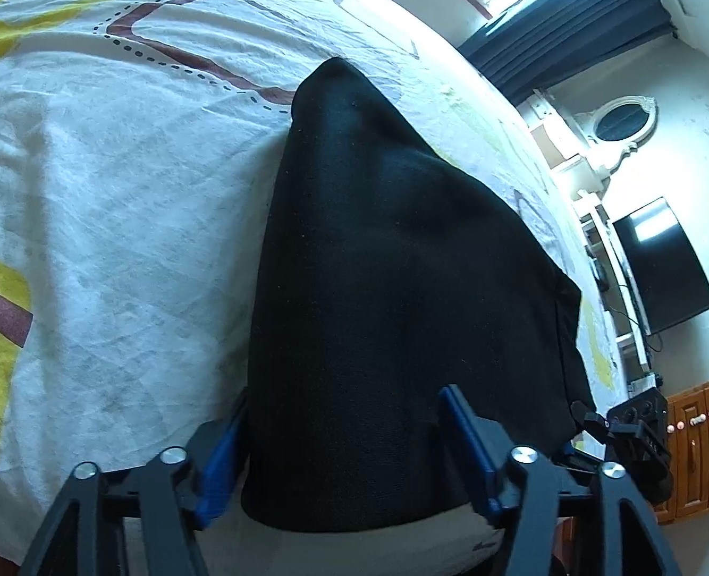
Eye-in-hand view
How far away from the viewer does the point at (371, 397) sit? Use meters. -> I'd say 0.104 metres.
How far away from the viewer does the point at (254, 541) sit? Use meters. -> I'd say 0.098 metres.
How far away from the viewer does the point at (208, 222) sit? Use meters. -> I'd say 0.141 metres.
